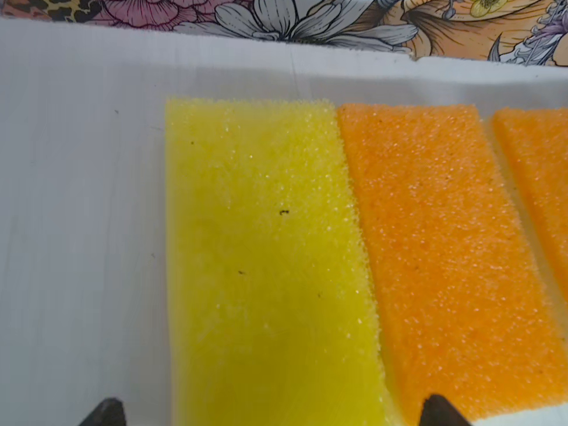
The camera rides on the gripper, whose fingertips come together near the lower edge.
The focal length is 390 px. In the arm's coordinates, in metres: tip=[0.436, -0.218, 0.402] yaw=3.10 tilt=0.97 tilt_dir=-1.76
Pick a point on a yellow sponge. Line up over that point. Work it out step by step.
Yellow sponge: at (279, 391)
Going straight down, the gripper lands at: (258, 425)
Offset right in the image: about 0.006 m
Offset up in the image: about 0.008 m
Image right, in the arm's axes = (cos(yaw), sin(yaw)) = (cos(3.10), sin(3.10)) = (-0.999, 0.042)
Image up, in the arm's axes = (-sin(yaw), cos(yaw)) = (-0.042, -0.999)
Move = offset right * image right + offset up * image up = 0.006 * (-0.999, 0.042) + 0.008 * (-0.042, -0.999) = (-0.006, -0.008) m
Target = tip + move = (0.436, -0.218) + (-0.006, -0.008) = (0.430, -0.226) m
Length of the move = sqrt((-0.006)^2 + (-0.008)^2) = 0.010 m
Lined up before moving (within 0.02 m)? 0.010 < 0.02, so yes
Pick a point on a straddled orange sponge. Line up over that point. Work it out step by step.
Straddled orange sponge: at (473, 345)
Going straight down, the gripper lands at: (258, 425)
Offset right in the image: about 0.075 m
Offset up in the image: about 0.022 m
Image right, in the arm's axes = (cos(yaw), sin(yaw)) = (cos(3.10), sin(3.10)) = (-0.999, 0.042)
Image up, in the arm's axes = (-sin(yaw), cos(yaw)) = (-0.042, -0.999)
Move = offset right * image right + offset up * image up = 0.075 * (-0.999, 0.042) + 0.022 * (-0.042, -0.999) = (-0.076, -0.019) m
Target = tip + move = (0.436, -0.218) + (-0.076, -0.019) = (0.360, -0.237) m
Length of the move = sqrt((-0.076)^2 + (-0.019)^2) = 0.078 m
Lined up before moving (within 0.02 m)? 0.078 >= 0.02, so no
